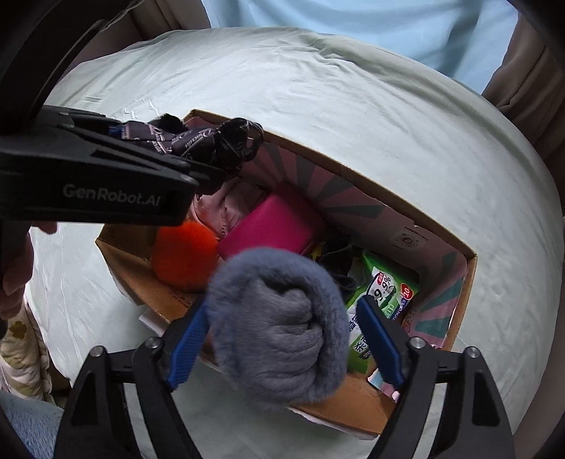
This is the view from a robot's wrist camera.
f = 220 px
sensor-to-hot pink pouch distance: 7.8 inches
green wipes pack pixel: 384,300
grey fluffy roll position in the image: 278,332
